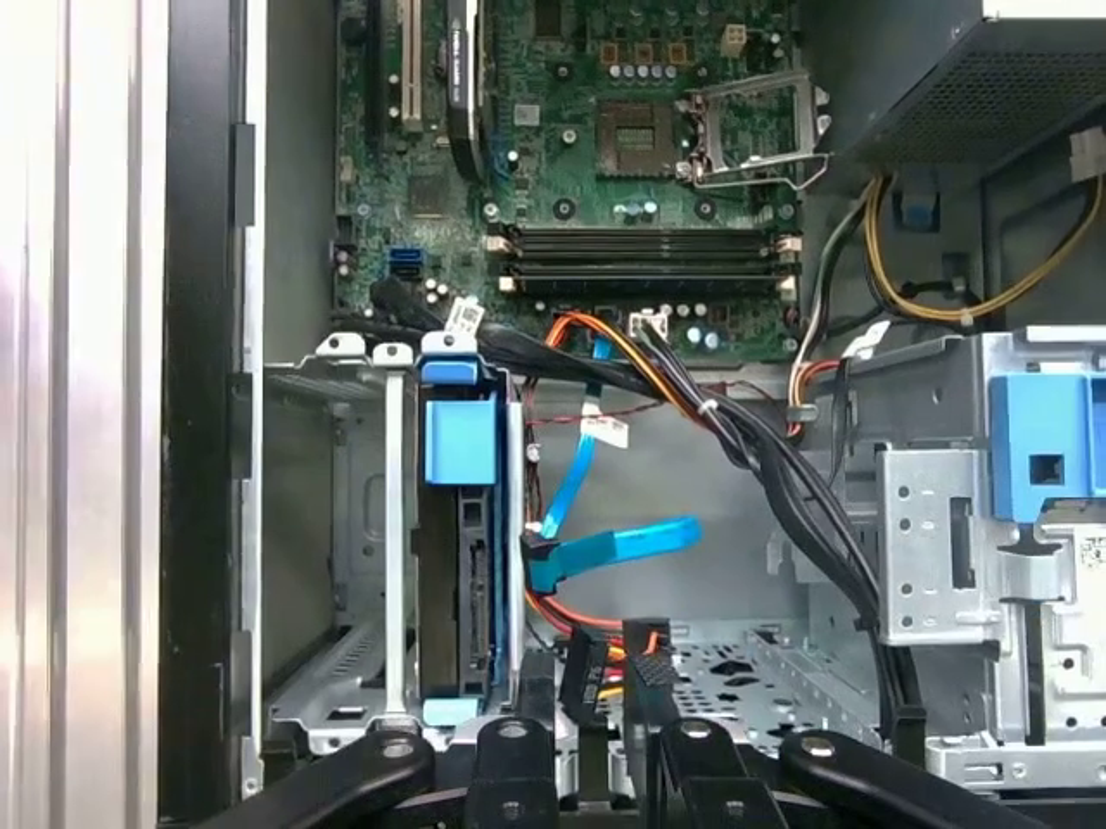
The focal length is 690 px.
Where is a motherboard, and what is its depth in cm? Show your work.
Pixel: (540, 151)
Endpoints: (337, 182), (792, 182)
Apparent size = 792 - 337 = 455 px
True size ≈ 23.5 cm
Depth = focal length · true size / apparent size = 690 · 23.5 / 455 = 35.6 cm
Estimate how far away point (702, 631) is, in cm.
36.8
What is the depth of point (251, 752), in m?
0.20
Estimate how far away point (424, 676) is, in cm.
21.5
